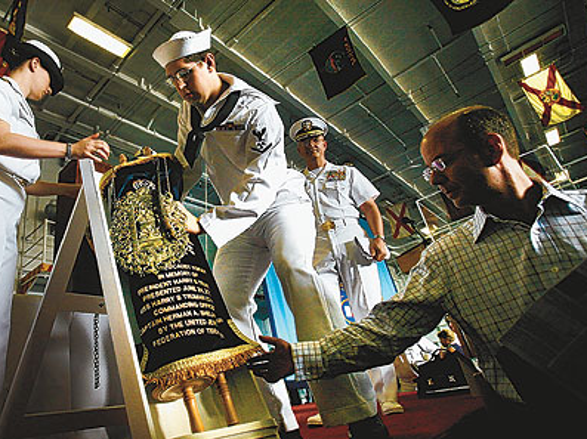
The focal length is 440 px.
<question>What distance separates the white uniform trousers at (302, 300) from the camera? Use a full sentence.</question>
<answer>The white uniform trousers at (302, 300) have a depth from the camera of 5.7 ft.</answer>
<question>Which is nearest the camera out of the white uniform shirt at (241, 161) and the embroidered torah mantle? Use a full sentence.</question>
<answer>Between the white uniform shirt at (241, 161) and the embroidered torah mantle, the one closer to the camera is the embroidered torah mantle.</answer>
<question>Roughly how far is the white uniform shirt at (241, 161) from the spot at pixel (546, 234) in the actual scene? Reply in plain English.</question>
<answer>Straight-line distance, the white uniform shirt at (241, 161) to the spot at pixel (546, 234): 3.7 ft.</answer>
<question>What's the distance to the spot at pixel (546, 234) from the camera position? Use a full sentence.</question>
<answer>The range from the camera to the spot at pixel (546, 234) is 4.3 ft.</answer>
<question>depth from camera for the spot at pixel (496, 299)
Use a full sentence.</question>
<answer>The camera sees the spot at pixel (496, 299) at a depth of 4.4 ft.</answer>
